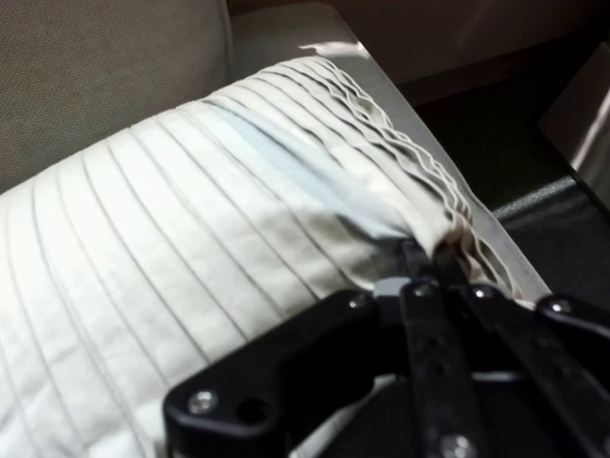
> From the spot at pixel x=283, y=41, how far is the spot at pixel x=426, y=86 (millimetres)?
628 mm
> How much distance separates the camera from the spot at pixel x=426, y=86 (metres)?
1.112 m
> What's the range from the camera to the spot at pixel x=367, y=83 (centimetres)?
56.7 cm
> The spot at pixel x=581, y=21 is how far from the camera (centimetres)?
109.8 cm
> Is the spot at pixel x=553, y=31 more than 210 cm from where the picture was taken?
nope
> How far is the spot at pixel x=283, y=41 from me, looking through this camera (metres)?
0.583 m
